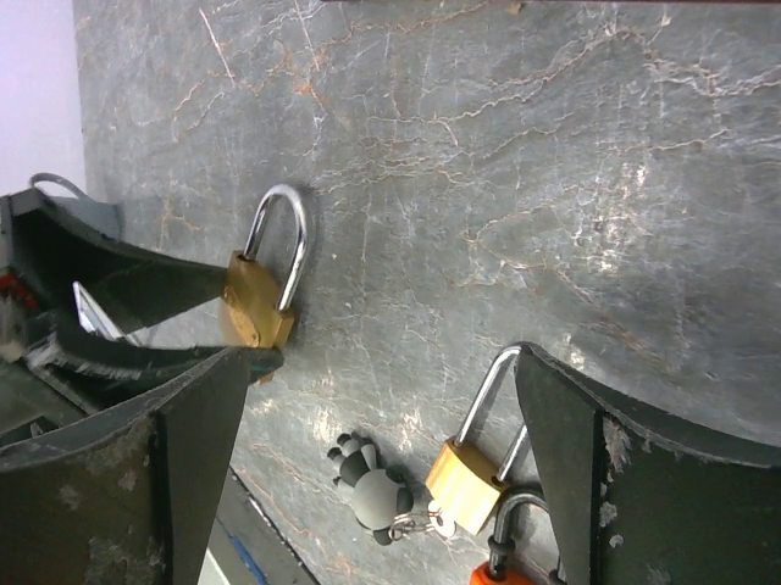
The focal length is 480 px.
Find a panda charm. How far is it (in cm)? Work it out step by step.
Position in the image: (378, 492)
Opposite edges: (350, 502), (388, 469)
Size in pixels = √((388 − 350)² + (502 − 469)²) = 50 px
Real size ≈ 2.5 cm
Depth = focal length × real size / size in pixels = 480 × 2.5 / 50 = 24.0 cm
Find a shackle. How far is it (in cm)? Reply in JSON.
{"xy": [281, 191], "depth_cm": 27.2}
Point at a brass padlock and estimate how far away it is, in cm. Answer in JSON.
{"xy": [256, 316], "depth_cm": 27.2}
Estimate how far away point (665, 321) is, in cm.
13.7
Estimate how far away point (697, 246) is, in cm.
12.8
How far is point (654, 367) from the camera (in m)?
0.141
